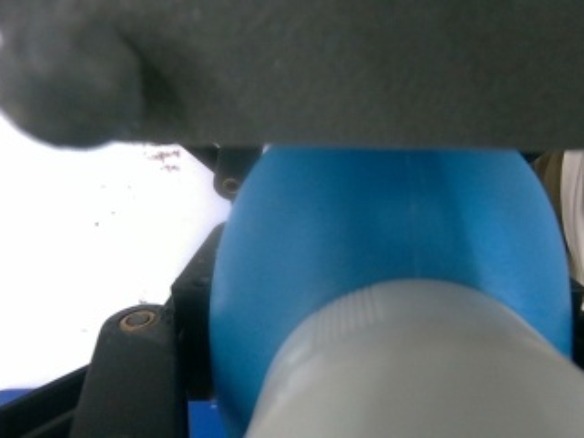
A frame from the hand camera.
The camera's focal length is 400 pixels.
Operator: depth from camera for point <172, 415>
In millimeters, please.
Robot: 62
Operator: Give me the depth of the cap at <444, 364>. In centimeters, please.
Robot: 5.1
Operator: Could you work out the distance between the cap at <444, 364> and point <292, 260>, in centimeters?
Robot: 3.3
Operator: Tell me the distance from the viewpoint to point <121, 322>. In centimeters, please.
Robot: 8.6
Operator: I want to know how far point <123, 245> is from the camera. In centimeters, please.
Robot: 34.5
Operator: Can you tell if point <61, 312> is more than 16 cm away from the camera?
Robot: Yes
